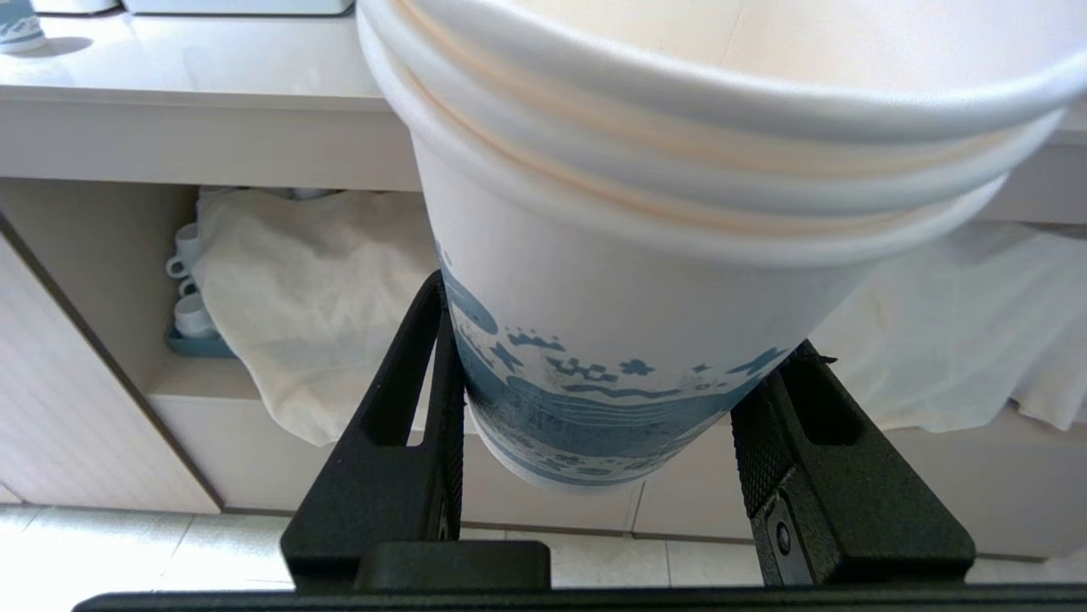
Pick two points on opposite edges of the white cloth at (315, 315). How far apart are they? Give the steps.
Physical size ≈ 38.7 cm
Opposite edges: (313, 443), (317, 199)
Size in the image = √((317 − 313)² + (443 − 199)²) = 244 px
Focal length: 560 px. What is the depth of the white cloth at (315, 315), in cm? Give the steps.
Depth = focal length × physical size ÷ size in the image = 560 × 38.7 ÷ 244 = 88.8 cm
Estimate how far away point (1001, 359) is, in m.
0.79
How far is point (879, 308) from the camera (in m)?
0.77
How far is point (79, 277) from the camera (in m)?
0.74
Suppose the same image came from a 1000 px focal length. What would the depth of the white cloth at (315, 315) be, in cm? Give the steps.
Depth = focal length × physical size ÷ size in the image = 1000 × 38.7 ÷ 244 = 158.6 cm
